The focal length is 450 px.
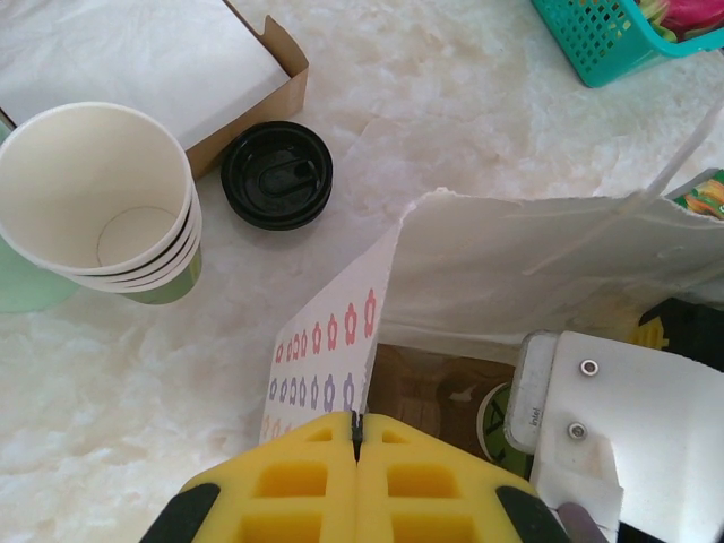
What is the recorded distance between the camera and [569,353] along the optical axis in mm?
138

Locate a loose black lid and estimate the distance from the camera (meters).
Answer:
(277,174), 0.375 meters

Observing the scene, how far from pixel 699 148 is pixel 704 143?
0.012m

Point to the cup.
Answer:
(498, 434)

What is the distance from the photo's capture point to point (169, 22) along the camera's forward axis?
0.377 metres

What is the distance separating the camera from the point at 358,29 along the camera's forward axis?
455 millimetres

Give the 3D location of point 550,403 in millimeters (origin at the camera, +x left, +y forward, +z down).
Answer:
(-60, 136, 39)

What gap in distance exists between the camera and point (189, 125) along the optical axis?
36.0 centimetres

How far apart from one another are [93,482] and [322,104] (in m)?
0.364

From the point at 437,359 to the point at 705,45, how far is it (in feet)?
1.249

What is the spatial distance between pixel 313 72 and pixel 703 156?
0.456m

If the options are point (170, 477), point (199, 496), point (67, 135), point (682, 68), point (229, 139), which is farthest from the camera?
point (682, 68)

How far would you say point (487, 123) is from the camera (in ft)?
1.504

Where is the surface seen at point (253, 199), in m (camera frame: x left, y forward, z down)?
(0.083, 0.369, -0.063)

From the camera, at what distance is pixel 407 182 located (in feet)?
1.387

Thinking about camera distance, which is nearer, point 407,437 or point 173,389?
point 407,437

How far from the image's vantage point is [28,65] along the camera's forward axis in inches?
13.54

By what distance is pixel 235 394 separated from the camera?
0.346 m

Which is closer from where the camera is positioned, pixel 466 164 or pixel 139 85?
pixel 139 85
